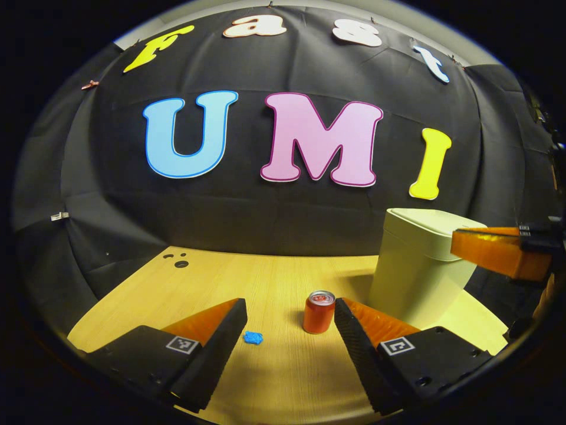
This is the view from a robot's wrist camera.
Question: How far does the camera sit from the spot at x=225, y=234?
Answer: Approximately 64.7 centimetres.

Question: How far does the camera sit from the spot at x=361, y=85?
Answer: Approximately 44.2 centimetres.

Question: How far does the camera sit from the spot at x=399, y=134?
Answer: Approximately 48.6 centimetres.

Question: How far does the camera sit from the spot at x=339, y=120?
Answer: Approximately 48.4 centimetres.

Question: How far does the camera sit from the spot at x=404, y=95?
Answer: Approximately 42.9 centimetres.

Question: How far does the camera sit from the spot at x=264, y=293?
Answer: Approximately 47.9 centimetres.

